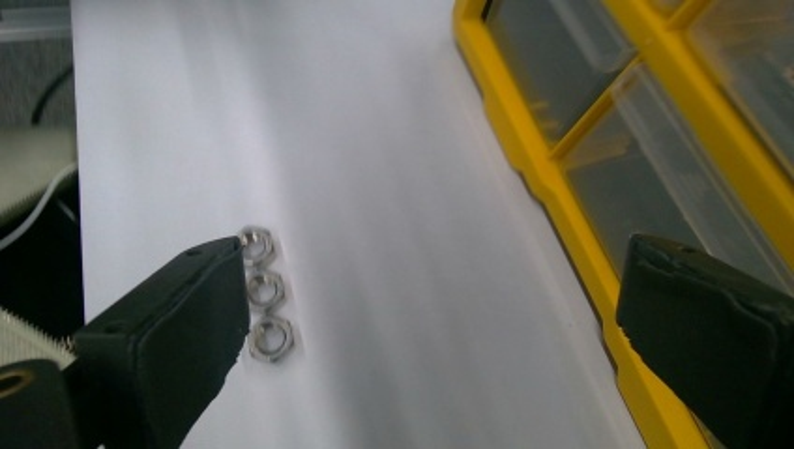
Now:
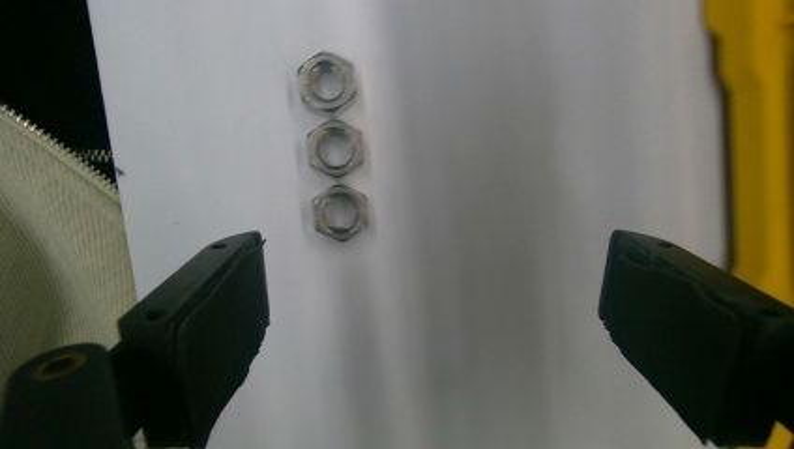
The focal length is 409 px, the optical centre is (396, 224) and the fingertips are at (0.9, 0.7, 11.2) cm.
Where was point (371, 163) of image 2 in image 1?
[294, 298]
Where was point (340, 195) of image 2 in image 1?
[268, 325]
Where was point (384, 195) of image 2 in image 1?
[307, 320]
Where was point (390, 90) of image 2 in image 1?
[302, 245]
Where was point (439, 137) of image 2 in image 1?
[344, 271]
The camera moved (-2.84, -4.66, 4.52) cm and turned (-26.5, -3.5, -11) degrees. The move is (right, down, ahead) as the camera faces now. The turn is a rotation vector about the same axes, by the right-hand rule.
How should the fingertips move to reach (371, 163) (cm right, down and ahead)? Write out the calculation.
Match in image 1: (294, 298)
Lens distortion: small
Without the rotation = (294, 298) rotated by (26.5, 3.5, 11) degrees = (324, 87)
Parallax in y = 87 - 163 = -76 px
Pixels from centre = 87 - 224 = -137 px
Depth = (focal length × move down - pixels from centre × move ahead) / parallax = (409 × (-4.66) - (-137) × 4.52) / (-76) = (-1905.94 - (-619.24)) / (-76) = -1286.7 / (-76) = 16.9 cm
Right of the camera = (x - centre x) × depth / focal length = (371 - 396) × 16.9 / 409 = -1.0 cm
Down from the camera = (y - centre y) × depth / focal length = (163 - 224) × 16.9 / 409 = -2.5 cm
From the fingertips = (right, down, depth) - fingertips = (-1.0, -2.5, 16.9) - (0.9, 0.7, 11.2) = (-1.9, -3.2, 5.7) cm
If I closed now, would that point be between the fingertips? no
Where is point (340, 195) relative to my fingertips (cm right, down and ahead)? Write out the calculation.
Match in image 1: (268, 325)
Lens distortion: small
Without the rotation = (268, 325) rotated by (26.5, 3.5, 11) degrees = (296, 109)
Parallax in y = 109 - 195 = -86 px
Pixels from centre = 109 - 224 = -115 px
Depth = (focal length × move down - pixels from centre × move ahead) / parallax = (409 × (-4.66) - (-115) × 4.52) / (-86) = (-1905.94 - (-519.8)) / (-86) = -1386.14 / (-86) = 16.1 cm
Right of the camera = (x - centre x) × depth / focal length = (340 - 396) × 16.1 / 409 = -2.2 cm
Down from the camera = (y - centre y) × depth / focal length = (195 - 224) × 16.1 / 409 = -1.1 cm
From the fingertips = (right, down, depth) - fingertips = (-2.2, -1.1, 16.1) - (0.9, 0.7, 11.2) = (-3.1, -1.8, 4.9) cm
If I closed now, would that point be between the fingertips? no
